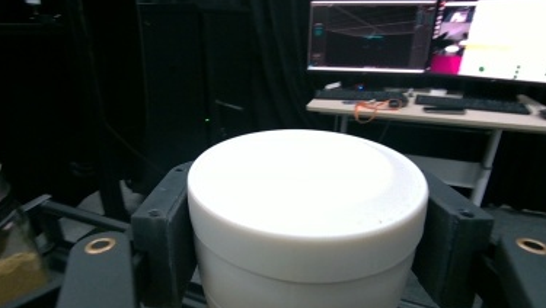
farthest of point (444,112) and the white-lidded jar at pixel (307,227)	point (444,112)
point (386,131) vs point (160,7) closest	point (160,7)
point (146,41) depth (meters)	1.53
